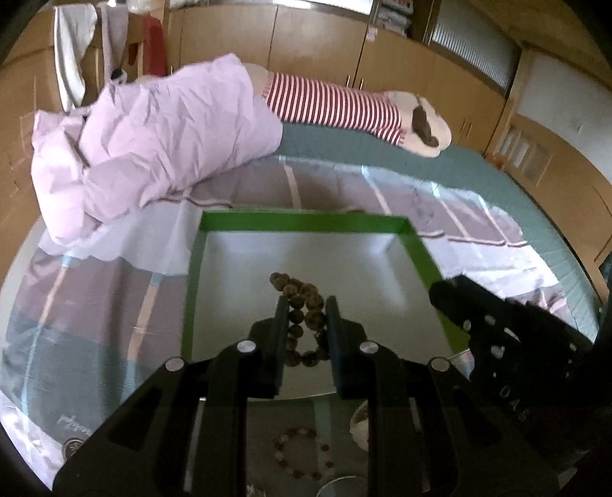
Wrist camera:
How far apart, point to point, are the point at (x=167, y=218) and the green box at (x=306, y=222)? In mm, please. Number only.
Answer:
222
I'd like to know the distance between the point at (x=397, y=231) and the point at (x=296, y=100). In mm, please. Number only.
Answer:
595
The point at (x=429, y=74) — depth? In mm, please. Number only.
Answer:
794
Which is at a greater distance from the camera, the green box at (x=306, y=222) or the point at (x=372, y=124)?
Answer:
point at (x=372, y=124)
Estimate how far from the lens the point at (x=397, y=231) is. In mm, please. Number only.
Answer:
328
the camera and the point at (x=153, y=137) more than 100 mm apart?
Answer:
yes
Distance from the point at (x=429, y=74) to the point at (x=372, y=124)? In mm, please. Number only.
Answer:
547
